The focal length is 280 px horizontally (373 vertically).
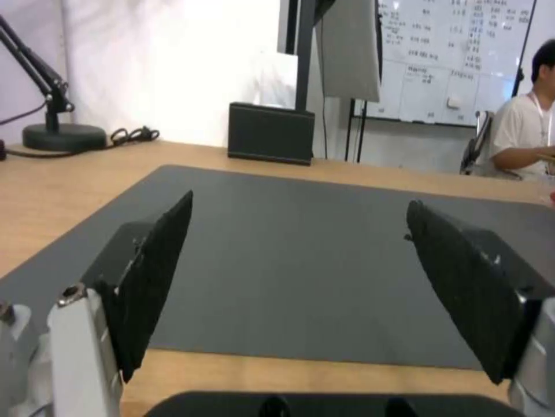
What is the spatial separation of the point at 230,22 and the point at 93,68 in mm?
376

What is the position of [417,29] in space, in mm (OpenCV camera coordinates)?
(1338, -1287, 2642)

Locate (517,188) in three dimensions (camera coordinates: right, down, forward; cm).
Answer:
(60.9, -4.2, 70.4)

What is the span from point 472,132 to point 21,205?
12.223 ft

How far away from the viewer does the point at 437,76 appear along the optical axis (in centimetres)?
276.1

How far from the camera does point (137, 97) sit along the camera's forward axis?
760 mm

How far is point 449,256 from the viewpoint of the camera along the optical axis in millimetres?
101

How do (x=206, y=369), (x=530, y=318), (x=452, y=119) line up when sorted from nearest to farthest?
(x=530, y=318)
(x=206, y=369)
(x=452, y=119)

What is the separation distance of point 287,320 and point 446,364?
11.2cm

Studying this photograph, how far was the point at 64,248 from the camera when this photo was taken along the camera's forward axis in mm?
247

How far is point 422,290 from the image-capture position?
265mm

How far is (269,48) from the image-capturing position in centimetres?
74.4

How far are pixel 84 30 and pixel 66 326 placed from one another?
87.6 centimetres

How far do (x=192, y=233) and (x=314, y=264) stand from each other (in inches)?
5.24

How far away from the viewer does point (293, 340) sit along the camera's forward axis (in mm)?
196

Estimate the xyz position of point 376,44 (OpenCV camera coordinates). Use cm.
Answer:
(59.0, -73.4, 164.9)

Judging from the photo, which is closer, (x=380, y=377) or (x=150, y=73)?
(x=380, y=377)

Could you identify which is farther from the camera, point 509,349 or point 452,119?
point 452,119

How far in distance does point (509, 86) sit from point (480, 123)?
124.9 centimetres

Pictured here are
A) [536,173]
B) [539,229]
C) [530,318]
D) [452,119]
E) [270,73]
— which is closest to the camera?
[530,318]

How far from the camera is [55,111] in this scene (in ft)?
1.94

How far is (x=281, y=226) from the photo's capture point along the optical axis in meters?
0.35

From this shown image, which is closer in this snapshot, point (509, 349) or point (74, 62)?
point (509, 349)
